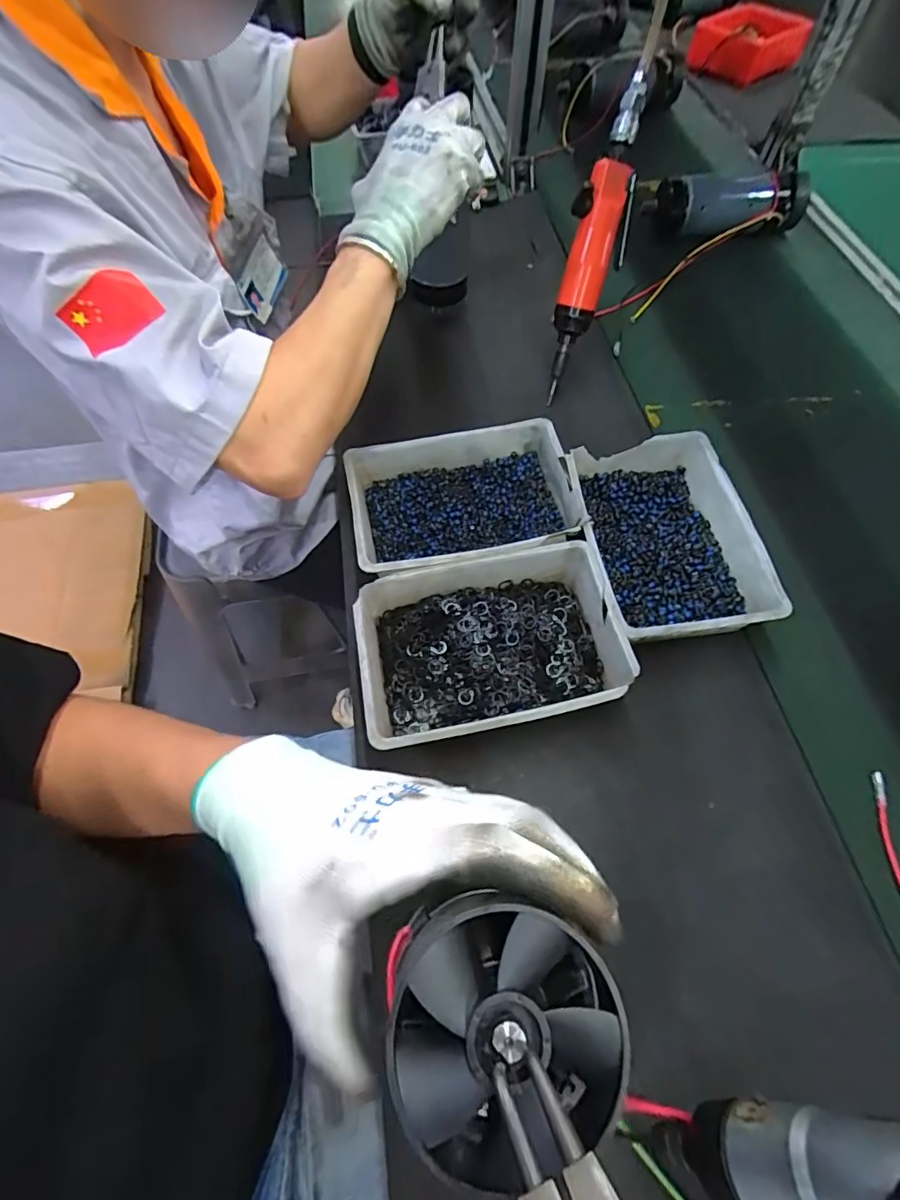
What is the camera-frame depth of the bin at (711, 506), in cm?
48.4
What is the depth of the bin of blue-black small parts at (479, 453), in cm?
50.5
